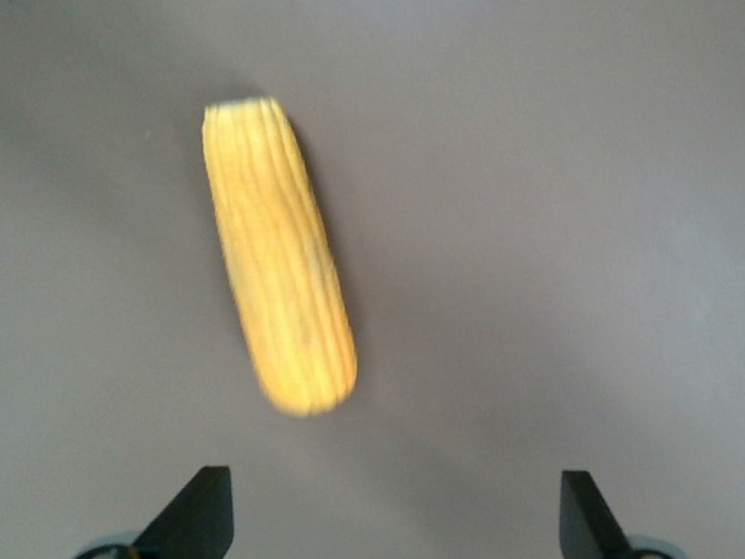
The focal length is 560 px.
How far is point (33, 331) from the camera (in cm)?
30.4
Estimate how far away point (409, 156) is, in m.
0.28
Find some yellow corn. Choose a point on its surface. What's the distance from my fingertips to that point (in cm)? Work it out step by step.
Where the fingertips would meet: at (401, 483), depth ~ 16.4 cm
Yellow corn: at (269, 223), depth ~ 25.1 cm
Forward = object depth - fingertip depth = 25.1 - 16.4 = 8.7 cm
Right of the fingertips ~ -6.5 cm
Down from the fingertips ~ -8.5 cm
Straight-line distance = sqrt(forward**2 + right**2 + down**2) = sqrt(8.7**2 + (-6.5)**2 + (-8.5)**2) = 13.8 cm
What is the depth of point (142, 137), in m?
0.28
